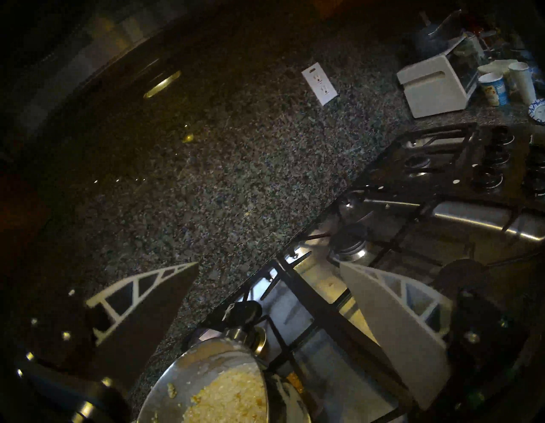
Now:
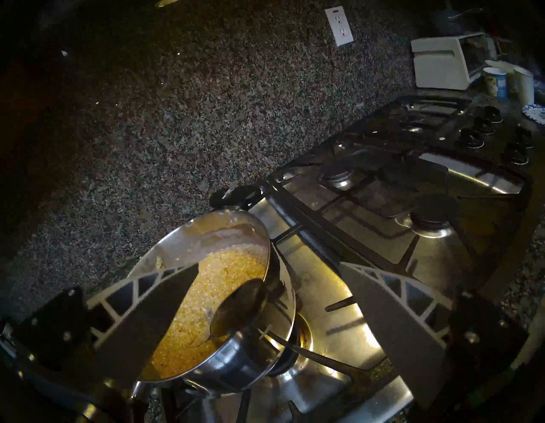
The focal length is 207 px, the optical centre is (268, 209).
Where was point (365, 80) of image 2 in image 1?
[358, 130]
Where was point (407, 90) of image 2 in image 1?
[406, 124]
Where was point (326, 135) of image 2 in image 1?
[332, 195]
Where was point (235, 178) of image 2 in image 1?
[246, 260]
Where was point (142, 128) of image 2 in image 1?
[145, 231]
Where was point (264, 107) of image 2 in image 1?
[262, 185]
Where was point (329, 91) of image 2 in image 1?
[324, 152]
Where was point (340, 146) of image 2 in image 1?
[348, 206]
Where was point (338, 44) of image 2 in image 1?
[323, 103]
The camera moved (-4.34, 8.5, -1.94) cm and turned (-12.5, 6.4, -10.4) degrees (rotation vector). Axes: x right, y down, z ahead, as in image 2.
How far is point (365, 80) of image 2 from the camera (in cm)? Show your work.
In image 1: (358, 130)
Lens distortion: too large to triangulate
Depth by eye ≈ 61.9 cm
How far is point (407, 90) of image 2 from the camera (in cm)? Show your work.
In image 1: (406, 124)
Lens distortion: too large to triangulate
Depth by eye ≈ 70.0 cm
